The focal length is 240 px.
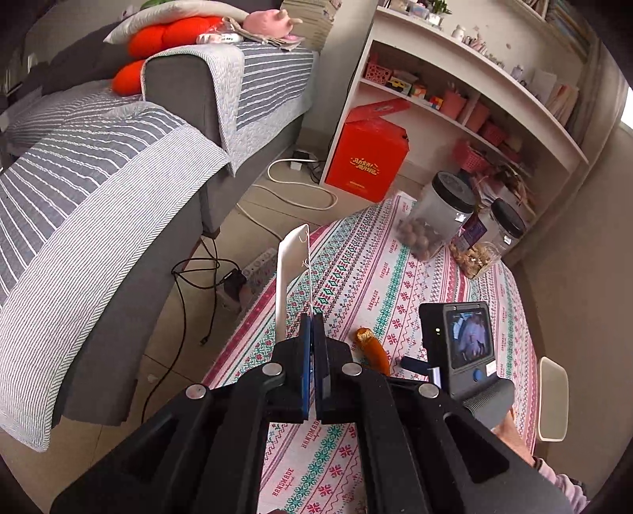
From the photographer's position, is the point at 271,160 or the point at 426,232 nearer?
the point at 426,232

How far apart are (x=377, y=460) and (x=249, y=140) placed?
697 millimetres

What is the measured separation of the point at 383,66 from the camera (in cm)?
77.4

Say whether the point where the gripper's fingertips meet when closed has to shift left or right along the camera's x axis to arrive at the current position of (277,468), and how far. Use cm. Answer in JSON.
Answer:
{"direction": "left", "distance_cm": 3.8}

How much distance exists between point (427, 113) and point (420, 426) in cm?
130.5

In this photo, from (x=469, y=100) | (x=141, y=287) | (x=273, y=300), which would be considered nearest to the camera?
(x=273, y=300)

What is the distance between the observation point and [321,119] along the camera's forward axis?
1.085 meters

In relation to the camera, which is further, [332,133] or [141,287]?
[332,133]

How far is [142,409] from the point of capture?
36.7 centimetres

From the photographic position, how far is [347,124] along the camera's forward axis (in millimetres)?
792

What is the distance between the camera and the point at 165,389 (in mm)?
417

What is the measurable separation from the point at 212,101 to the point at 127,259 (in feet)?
1.057

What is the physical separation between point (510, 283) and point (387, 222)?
39.9 centimetres

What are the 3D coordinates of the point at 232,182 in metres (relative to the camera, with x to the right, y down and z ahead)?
(-0.226, -0.224, 0.637)

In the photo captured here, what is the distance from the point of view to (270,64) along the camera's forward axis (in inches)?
18.28

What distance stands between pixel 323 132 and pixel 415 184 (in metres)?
0.577

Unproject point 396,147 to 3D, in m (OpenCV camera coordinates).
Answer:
(0.317, -0.431, 0.806)

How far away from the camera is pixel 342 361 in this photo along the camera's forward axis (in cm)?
8.7

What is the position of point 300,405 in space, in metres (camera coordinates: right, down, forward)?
(-0.004, 0.045, 0.066)

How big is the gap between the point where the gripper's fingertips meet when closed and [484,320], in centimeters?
18.1

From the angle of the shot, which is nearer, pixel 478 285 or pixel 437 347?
pixel 437 347

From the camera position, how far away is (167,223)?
322 millimetres

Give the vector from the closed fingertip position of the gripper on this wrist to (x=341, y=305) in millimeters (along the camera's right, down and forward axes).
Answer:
(43, 30, 222)

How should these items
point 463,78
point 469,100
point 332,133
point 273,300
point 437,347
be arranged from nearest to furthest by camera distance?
point 437,347
point 273,300
point 463,78
point 469,100
point 332,133

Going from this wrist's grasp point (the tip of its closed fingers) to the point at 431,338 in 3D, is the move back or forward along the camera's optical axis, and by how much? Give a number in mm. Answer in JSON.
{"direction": "forward", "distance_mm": 46}

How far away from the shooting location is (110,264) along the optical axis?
233 mm

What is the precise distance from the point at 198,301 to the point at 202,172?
336 millimetres
